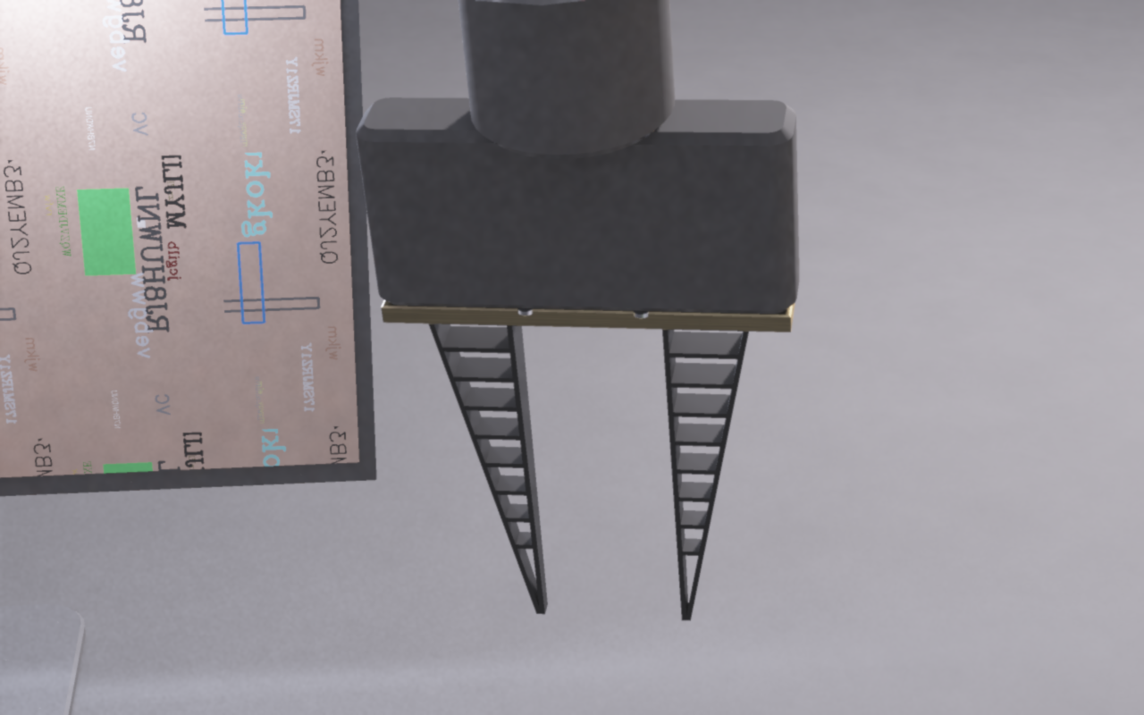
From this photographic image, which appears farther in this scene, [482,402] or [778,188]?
[482,402]

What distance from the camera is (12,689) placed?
124.0cm

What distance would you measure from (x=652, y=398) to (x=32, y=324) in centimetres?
55.5

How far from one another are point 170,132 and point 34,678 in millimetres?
331

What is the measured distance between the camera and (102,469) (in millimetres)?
1192

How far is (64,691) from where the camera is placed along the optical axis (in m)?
1.238

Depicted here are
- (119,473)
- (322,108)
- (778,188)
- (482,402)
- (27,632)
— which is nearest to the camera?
(778,188)

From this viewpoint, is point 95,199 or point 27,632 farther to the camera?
point 27,632

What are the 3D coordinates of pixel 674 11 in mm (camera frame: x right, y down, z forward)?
(112, -379, 2480)

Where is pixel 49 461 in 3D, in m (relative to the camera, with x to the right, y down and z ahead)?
(-0.273, 0.054, 1.187)

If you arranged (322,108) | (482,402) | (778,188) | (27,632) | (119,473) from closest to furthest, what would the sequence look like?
(778,188), (482,402), (322,108), (119,473), (27,632)

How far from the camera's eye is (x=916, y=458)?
1514 millimetres

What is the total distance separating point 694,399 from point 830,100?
1.554 m

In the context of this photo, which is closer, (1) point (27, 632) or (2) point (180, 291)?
(2) point (180, 291)

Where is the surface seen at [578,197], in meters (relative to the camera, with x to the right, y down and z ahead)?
(0.002, -0.045, 0.634)

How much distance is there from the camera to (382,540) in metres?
1.411

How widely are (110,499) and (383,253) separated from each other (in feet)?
2.783

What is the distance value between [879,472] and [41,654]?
55.5 cm

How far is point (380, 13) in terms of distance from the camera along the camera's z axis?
8.099ft

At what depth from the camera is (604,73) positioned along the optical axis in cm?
59.7

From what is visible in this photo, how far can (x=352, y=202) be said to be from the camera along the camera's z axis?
3.753 feet

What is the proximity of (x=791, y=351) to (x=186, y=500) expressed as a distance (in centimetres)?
47.0

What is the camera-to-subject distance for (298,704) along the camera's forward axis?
124.5cm
